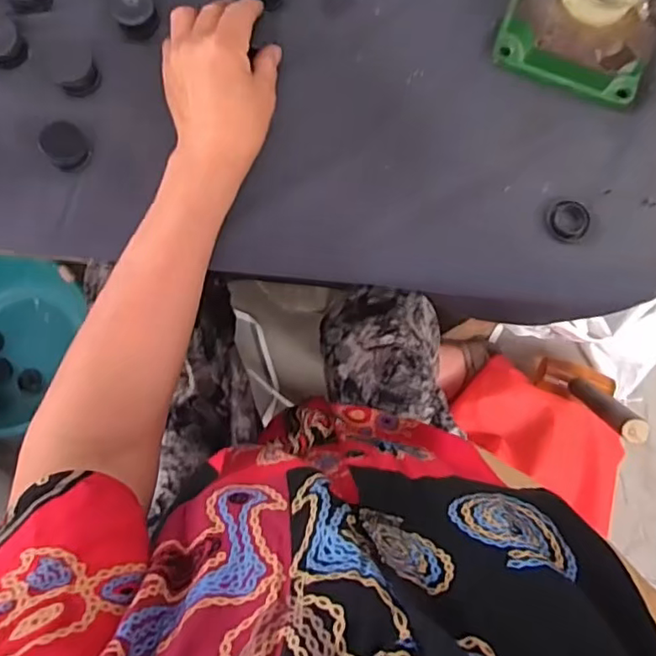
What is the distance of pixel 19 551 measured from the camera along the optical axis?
0.29 m

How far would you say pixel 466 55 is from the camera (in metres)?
0.48

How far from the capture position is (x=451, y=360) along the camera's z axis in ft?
2.88

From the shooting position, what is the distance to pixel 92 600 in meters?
0.27

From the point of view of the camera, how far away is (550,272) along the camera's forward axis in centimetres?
46.4

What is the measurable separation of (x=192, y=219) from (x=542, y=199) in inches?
10.48

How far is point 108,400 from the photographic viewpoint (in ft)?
1.21

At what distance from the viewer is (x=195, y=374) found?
1.702 feet

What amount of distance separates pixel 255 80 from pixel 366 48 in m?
0.12

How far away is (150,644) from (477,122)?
1.370ft

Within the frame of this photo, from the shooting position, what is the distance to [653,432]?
3.078 ft

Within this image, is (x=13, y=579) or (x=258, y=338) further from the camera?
(x=258, y=338)

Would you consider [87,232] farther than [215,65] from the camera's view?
Yes

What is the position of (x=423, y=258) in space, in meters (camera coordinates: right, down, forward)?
(0.074, -0.054, 0.461)

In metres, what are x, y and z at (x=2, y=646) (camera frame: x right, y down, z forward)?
(-0.138, 0.135, 0.250)

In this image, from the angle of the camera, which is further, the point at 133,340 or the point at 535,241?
the point at 535,241

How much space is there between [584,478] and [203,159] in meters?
0.71

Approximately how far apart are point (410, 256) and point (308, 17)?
0.693ft

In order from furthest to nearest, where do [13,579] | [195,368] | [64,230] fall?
[195,368]
[64,230]
[13,579]

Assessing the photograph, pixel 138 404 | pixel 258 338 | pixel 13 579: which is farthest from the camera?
pixel 258 338

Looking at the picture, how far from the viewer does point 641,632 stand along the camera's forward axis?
0.27m

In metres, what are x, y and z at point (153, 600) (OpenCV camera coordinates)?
(-0.082, 0.128, 0.278)

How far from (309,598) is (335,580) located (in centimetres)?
1.4
